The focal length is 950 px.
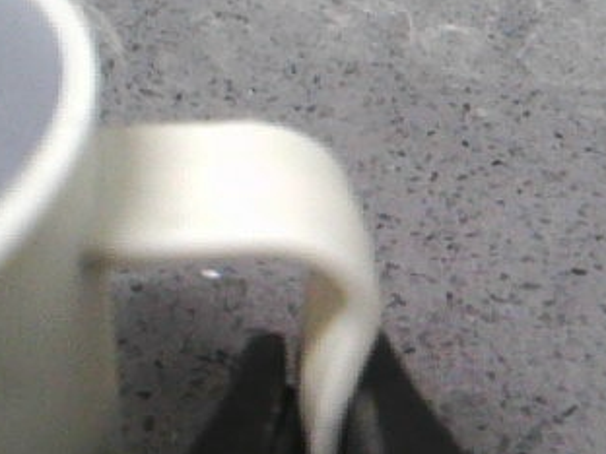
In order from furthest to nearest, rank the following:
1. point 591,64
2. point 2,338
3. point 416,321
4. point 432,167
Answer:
point 591,64, point 432,167, point 416,321, point 2,338

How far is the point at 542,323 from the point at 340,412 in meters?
0.103

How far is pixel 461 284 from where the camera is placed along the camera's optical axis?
19.5cm

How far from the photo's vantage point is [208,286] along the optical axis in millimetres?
191

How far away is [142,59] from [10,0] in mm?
164

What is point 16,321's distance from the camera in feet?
0.240

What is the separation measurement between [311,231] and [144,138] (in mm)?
19

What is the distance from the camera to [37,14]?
0.287 ft

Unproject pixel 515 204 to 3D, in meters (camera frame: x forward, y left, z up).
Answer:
(0.215, -0.048, 0.005)

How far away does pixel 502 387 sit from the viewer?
17.7 centimetres

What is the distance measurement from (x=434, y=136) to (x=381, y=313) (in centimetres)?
6.1

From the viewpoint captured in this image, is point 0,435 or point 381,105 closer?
point 0,435

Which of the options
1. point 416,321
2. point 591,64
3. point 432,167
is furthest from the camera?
point 591,64

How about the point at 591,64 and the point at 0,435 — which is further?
the point at 591,64

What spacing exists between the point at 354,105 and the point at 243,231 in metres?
0.163

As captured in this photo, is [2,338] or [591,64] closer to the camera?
[2,338]

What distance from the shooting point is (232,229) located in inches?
3.24

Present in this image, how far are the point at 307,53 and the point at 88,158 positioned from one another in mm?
185

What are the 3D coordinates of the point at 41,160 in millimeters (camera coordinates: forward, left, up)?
(74, 20, 5)

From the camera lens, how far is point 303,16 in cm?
27.3

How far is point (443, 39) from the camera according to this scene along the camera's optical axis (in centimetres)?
26.7

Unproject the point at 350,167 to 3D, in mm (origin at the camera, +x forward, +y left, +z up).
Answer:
(222, -11, 14)

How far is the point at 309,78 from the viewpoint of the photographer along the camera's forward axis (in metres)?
0.249
